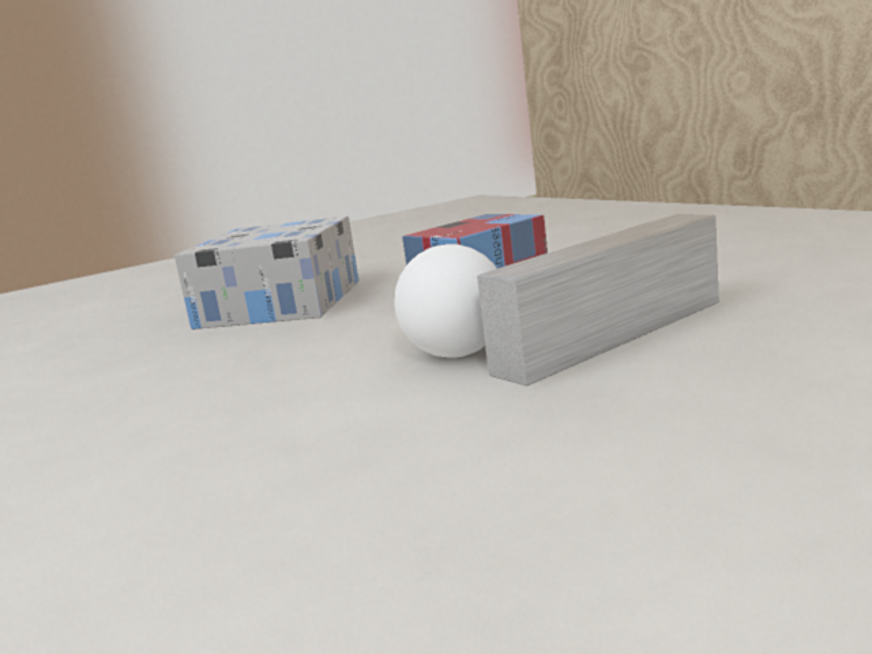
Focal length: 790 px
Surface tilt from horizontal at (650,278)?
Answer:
90 deg
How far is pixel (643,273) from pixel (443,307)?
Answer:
0.101m
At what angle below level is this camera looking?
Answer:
15 deg
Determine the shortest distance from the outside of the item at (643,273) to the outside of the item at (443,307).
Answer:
0.011m
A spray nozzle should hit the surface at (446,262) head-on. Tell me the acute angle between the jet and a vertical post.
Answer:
34 deg
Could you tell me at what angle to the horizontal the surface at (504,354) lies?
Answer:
90 deg
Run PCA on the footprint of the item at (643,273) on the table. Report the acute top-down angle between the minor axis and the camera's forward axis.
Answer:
38 deg
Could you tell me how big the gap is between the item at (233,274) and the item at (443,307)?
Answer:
0.117m
